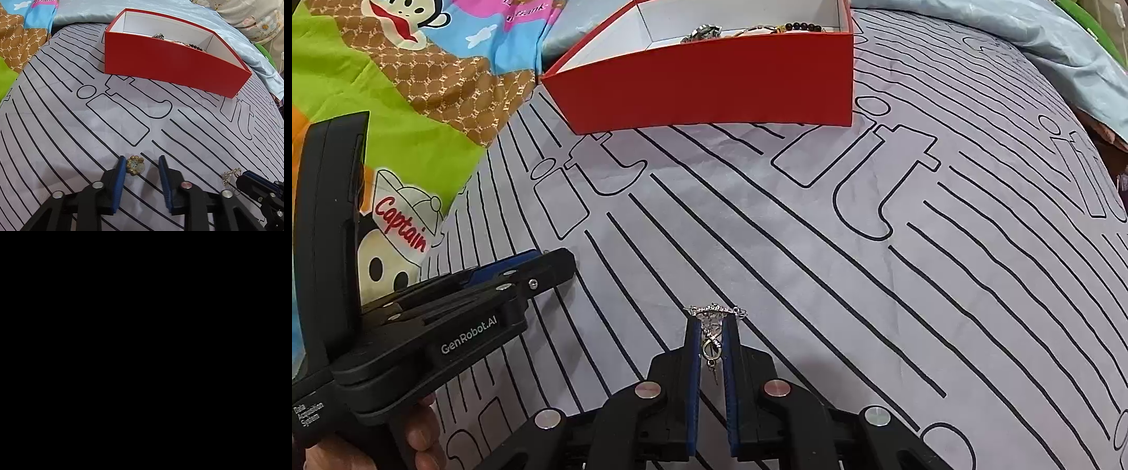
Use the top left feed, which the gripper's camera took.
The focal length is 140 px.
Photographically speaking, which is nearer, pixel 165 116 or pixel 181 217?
pixel 181 217

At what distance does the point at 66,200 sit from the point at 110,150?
71 mm

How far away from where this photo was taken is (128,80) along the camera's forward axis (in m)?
0.187

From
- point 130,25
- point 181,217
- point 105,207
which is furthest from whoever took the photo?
point 130,25

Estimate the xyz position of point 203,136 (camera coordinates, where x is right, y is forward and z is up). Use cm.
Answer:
(7.8, 15.8, -2.6)

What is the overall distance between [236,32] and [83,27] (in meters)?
1.037

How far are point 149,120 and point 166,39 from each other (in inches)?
9.54

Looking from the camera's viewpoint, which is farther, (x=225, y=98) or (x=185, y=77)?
(x=225, y=98)

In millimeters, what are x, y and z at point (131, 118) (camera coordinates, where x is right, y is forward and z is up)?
(-12, 153, -4)

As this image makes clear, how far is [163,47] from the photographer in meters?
0.149

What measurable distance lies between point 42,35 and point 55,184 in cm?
35.9

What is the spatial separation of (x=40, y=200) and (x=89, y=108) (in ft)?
0.376

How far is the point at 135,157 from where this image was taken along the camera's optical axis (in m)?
0.125

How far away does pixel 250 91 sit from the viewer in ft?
0.838

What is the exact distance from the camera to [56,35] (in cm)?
24.6

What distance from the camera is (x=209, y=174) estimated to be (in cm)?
13.1

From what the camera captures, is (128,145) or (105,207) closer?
(105,207)

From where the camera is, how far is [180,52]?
0.503ft

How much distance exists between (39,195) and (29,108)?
0.106 m

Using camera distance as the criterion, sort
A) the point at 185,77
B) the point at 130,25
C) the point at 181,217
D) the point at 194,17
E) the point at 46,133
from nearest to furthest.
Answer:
the point at 181,217 → the point at 46,133 → the point at 185,77 → the point at 130,25 → the point at 194,17

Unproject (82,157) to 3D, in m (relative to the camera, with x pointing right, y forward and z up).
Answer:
(-0.057, 0.118, -0.039)

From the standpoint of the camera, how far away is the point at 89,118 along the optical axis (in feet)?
0.466

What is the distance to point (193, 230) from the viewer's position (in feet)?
0.133
